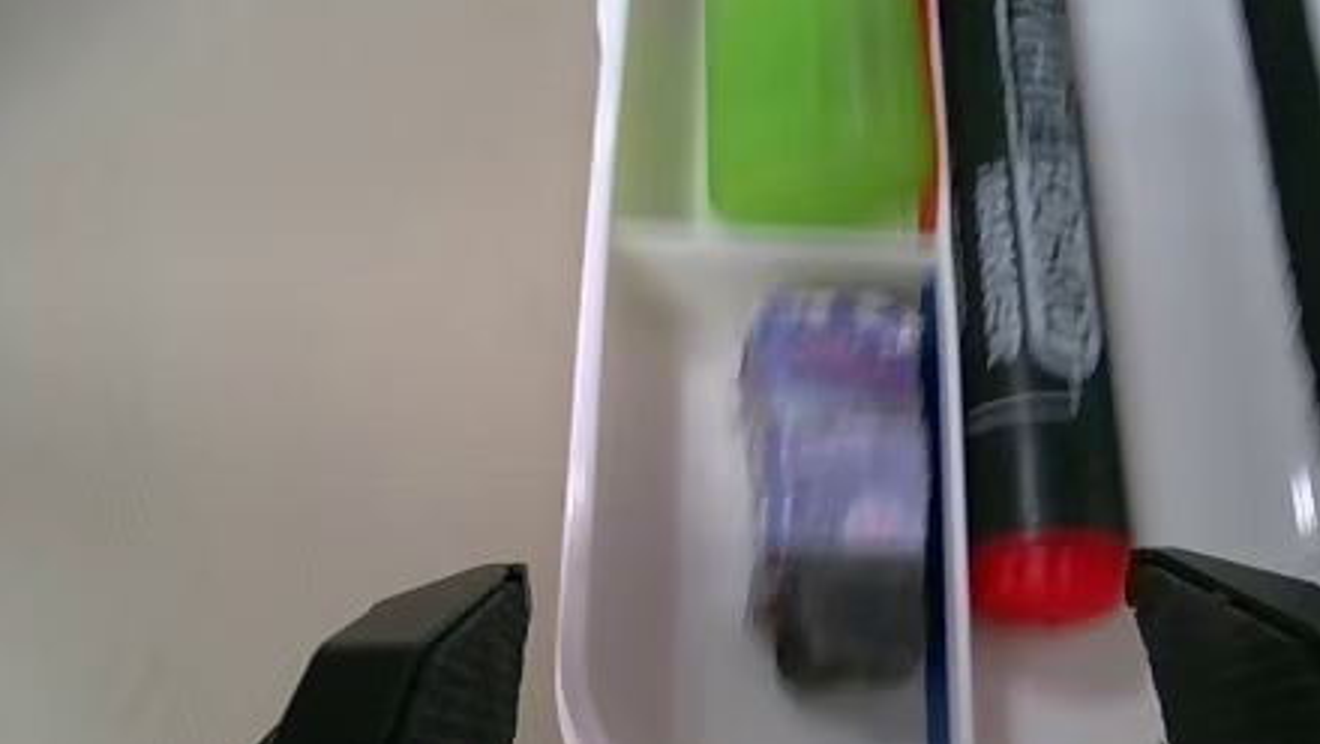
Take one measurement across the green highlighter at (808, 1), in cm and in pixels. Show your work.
Physical size ~ 2.5 cm
Endpoints: (706, 1), (916, 1)
Size in the image = 916 - 706 = 210 px
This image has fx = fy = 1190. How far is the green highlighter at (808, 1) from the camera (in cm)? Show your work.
Distance from the camera = focal length * physical size / size in the image = 1190 * 2.5 / 210 = 14.2 cm
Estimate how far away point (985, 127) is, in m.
0.138
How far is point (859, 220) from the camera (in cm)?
13.6
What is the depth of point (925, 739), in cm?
12.8
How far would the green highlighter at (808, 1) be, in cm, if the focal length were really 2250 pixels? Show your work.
Distance from the camera = focal length * physical size / size in the image = 2250 * 2.5 / 210 = 26.8 cm
